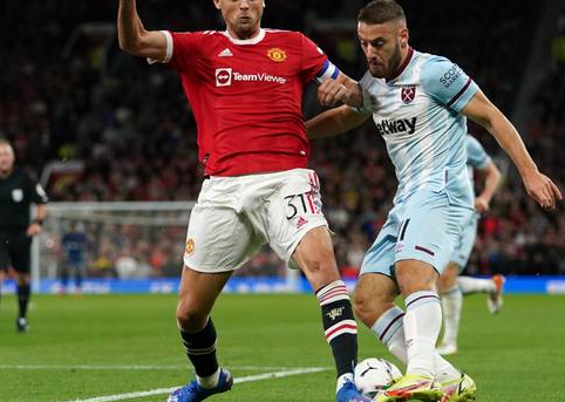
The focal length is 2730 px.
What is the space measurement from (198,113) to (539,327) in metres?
18.8

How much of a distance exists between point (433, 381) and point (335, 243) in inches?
1983

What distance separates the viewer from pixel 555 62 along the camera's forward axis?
79.1 m

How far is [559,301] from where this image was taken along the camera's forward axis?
164 feet

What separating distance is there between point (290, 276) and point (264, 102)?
158ft

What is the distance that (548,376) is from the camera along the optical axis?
1964 cm

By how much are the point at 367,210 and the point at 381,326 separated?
165ft

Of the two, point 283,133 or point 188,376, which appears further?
point 188,376

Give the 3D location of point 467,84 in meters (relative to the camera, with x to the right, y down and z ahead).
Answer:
(1.00, -0.63, 14.73)

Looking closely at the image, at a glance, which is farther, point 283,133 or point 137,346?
point 137,346

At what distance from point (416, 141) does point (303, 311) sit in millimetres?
27768

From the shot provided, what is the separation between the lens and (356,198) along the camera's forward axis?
6612cm

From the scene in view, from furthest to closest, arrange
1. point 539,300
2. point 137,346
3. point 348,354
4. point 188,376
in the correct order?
point 539,300, point 137,346, point 188,376, point 348,354

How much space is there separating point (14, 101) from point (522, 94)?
14696mm

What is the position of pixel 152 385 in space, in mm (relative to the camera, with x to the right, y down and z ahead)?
(-866, 1230, 18264)

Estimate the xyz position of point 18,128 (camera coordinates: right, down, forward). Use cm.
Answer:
(-741, -204, 7653)

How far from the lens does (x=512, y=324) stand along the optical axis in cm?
3475

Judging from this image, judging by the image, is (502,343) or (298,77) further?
(502,343)

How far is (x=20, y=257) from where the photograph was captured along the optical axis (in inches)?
1299

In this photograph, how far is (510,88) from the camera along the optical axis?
75072 millimetres

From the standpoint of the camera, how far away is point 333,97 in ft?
48.0

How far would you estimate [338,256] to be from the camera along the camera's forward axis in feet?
209

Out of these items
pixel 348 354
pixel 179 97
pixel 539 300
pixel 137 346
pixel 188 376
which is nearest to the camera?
pixel 348 354
